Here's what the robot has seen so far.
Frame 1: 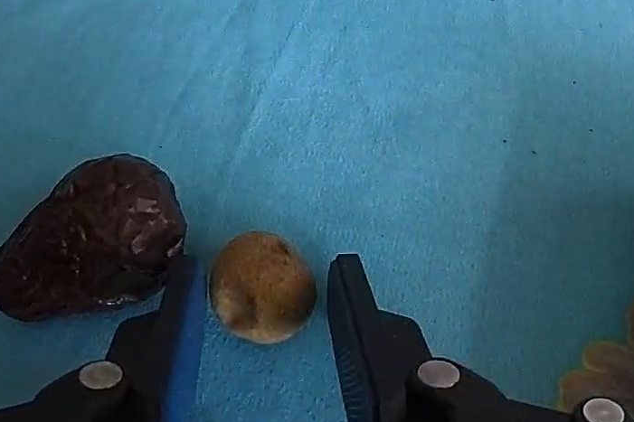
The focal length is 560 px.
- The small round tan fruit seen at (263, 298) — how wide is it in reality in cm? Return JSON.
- {"result_cm": 2.3}
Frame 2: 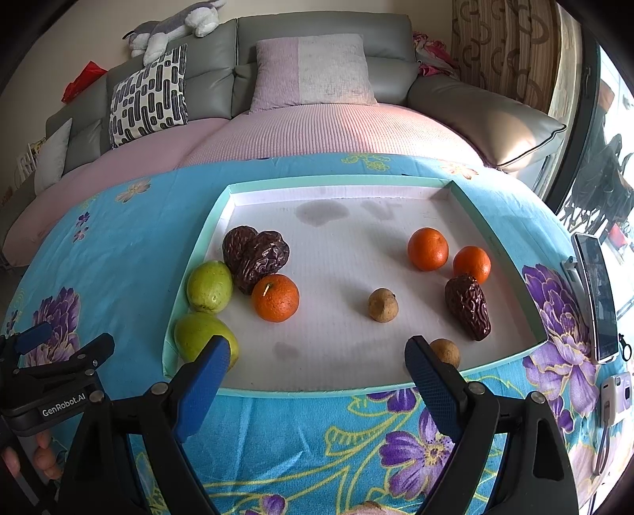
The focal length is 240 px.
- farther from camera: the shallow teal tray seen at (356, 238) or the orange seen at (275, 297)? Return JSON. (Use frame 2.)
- {"result": "shallow teal tray"}
